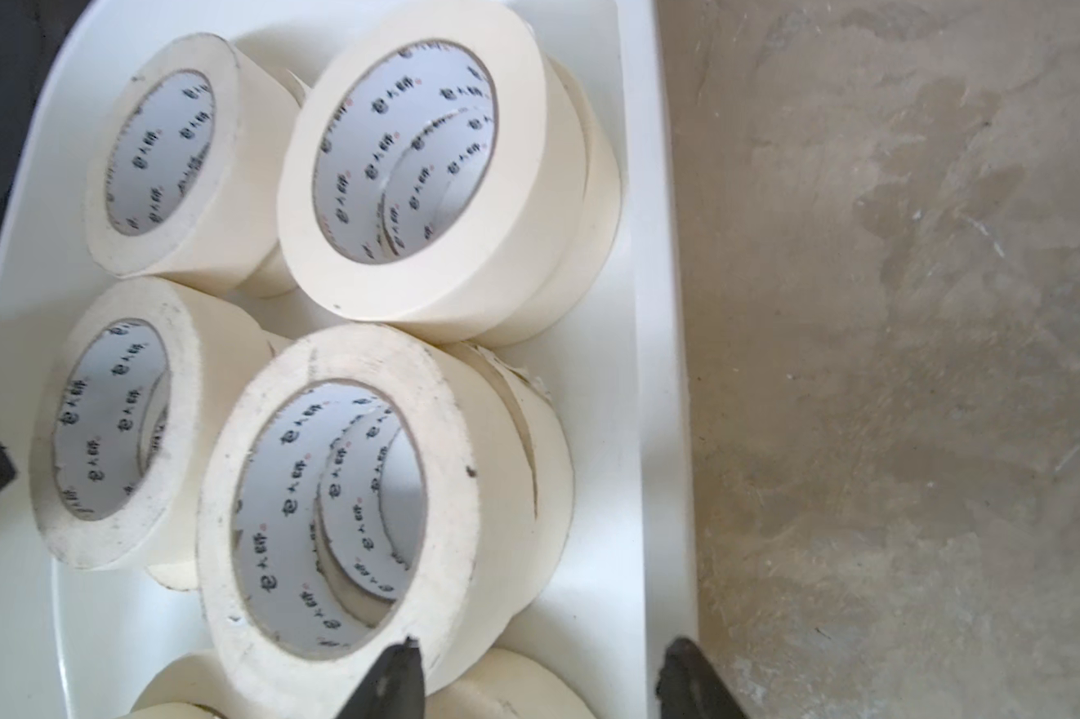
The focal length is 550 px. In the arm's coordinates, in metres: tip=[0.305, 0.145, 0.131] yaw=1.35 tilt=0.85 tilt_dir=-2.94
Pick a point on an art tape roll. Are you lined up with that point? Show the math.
Art tape roll: pixel (99, 457)
Spot straight below the gripper: (674, 603)
Offset right in the picture ~ -0.247 m
Offset up in the picture ~ 0.053 m
Picture right, in the arm's axes = (cos(yaw), sin(yaw)) = (cos(1.35), sin(1.35)) = (0.219, 0.976)
Picture up, in the arm's axes = (-sin(yaw), cos(yaw)) = (-0.976, 0.219)
Move = offset right * picture right + offset up * picture up = -0.247 * (0.219, 0.976) + 0.053 * (-0.976, 0.219) = (-0.106, -0.229) m
New position = tip + move = (0.305, 0.145) + (-0.106, -0.229) = (0.199, -0.084) m
Length of the move = sqrt((-0.106)**2 + (-0.229)**2) = 0.252 m
Lined up (within 0.02 m)? 0.252 >= 0.02, so no
